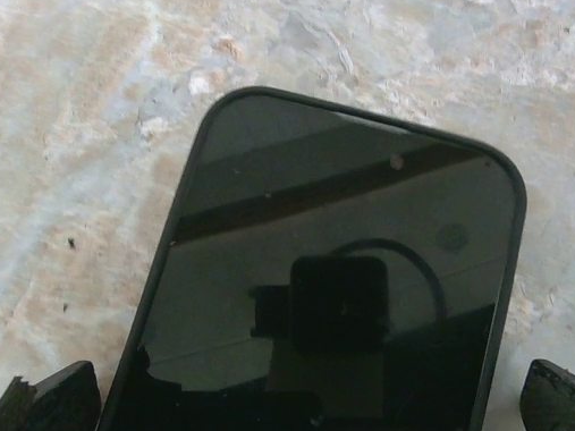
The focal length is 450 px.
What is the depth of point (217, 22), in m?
0.117
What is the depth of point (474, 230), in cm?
10.2
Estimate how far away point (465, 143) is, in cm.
10.6
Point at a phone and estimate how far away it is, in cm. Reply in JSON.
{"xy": [311, 354], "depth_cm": 9.7}
